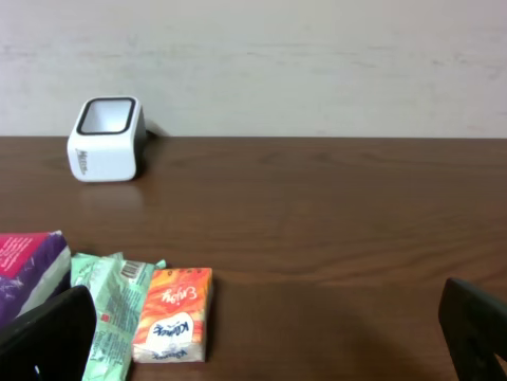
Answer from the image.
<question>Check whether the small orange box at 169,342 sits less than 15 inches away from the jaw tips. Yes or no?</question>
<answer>Yes</answer>
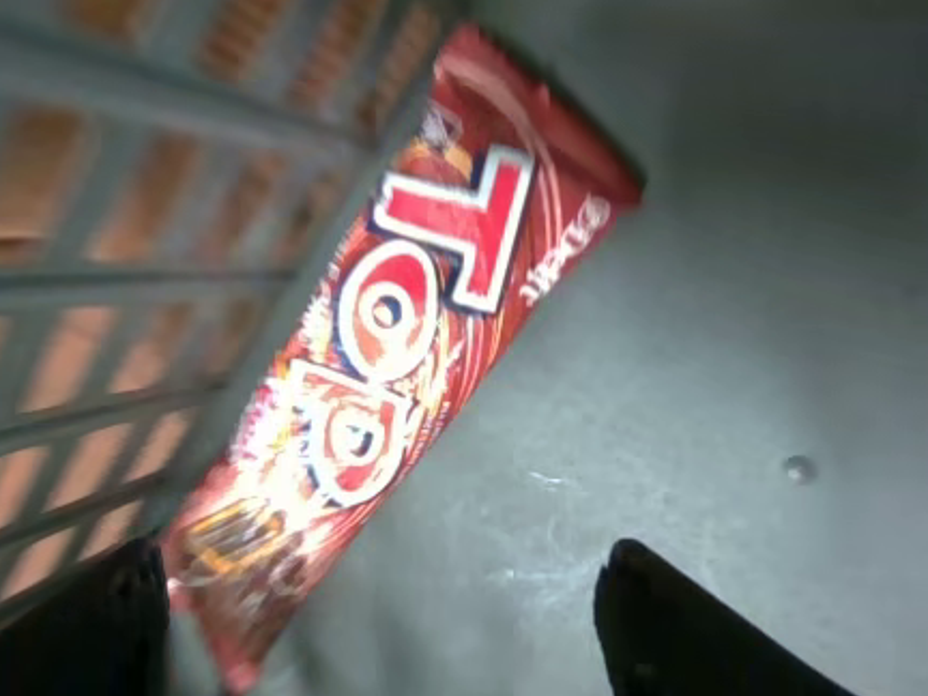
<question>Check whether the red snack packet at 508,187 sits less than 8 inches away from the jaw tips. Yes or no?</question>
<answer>Yes</answer>
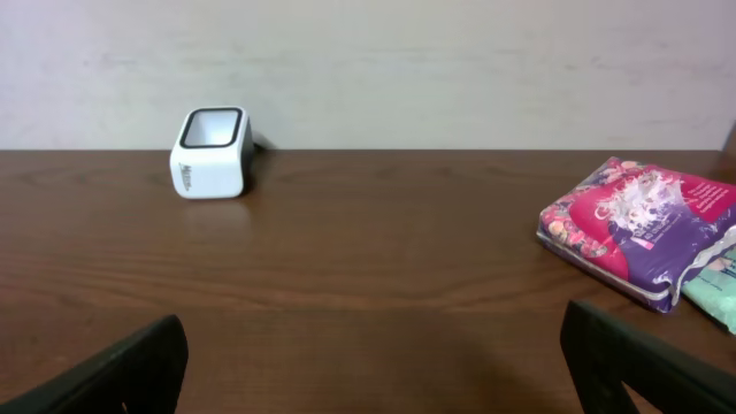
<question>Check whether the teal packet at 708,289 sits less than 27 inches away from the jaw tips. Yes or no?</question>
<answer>Yes</answer>
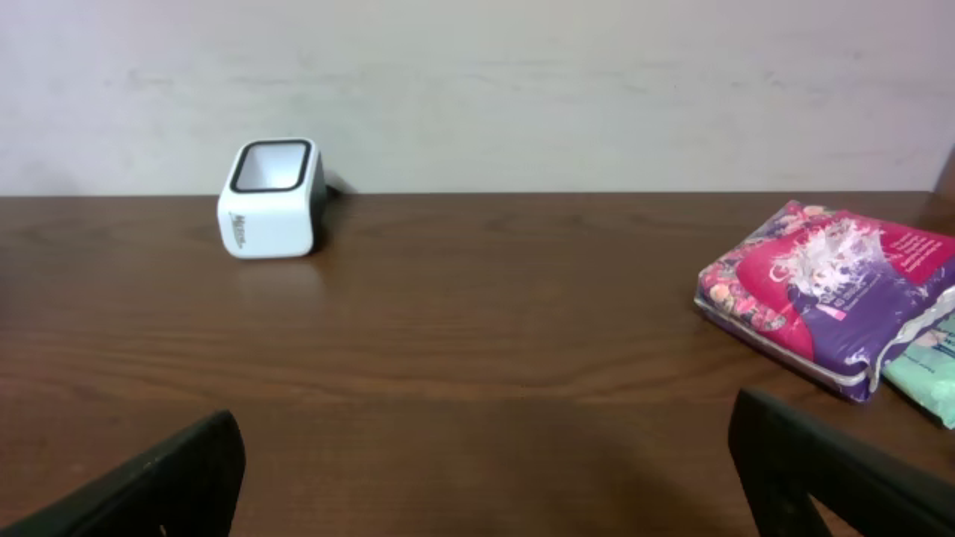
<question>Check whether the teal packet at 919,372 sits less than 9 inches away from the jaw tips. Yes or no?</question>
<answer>No</answer>
